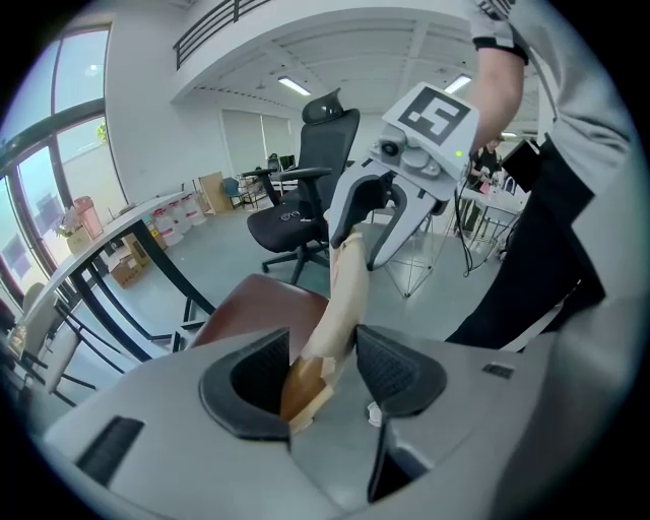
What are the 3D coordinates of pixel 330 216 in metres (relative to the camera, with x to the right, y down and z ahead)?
(0.009, -0.046, 0.173)

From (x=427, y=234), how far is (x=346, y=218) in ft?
6.12

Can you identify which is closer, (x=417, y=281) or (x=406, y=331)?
(x=406, y=331)

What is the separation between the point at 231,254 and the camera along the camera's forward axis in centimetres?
148.9

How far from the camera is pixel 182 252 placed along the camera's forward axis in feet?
5.19

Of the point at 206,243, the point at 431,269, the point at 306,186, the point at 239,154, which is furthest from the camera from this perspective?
the point at 239,154

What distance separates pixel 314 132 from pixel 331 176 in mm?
381

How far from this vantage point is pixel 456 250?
1320 millimetres

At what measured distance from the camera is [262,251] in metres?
1.50

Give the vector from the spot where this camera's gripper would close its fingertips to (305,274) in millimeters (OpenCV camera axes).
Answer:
(-143, 89, 1045)

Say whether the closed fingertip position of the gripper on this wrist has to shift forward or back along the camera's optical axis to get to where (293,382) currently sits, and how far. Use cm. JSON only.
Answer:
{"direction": "back", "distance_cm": 3.1}

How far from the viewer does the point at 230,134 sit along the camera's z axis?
2.87 meters

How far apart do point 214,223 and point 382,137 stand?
9.351 ft

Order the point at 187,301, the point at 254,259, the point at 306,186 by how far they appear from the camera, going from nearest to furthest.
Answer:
the point at 306,186 < the point at 187,301 < the point at 254,259

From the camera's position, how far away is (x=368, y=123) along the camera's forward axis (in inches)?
183.00

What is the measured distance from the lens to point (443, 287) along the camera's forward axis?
97.5cm

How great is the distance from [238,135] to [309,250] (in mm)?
4304

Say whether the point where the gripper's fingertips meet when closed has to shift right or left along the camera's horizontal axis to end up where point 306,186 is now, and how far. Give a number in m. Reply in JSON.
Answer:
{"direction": "left", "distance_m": 0.077}

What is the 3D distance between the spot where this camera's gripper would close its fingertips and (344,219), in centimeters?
11.1

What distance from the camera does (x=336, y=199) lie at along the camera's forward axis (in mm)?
174

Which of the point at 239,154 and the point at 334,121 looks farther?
the point at 239,154

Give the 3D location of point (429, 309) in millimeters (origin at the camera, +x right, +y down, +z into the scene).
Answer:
(700, 351, 858)

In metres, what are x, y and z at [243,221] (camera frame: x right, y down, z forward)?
(-1.238, -0.534, 2.193)

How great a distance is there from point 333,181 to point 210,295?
125.0cm

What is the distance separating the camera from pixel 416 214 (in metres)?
0.14

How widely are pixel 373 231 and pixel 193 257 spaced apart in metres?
2.15

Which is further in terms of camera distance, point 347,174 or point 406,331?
point 406,331
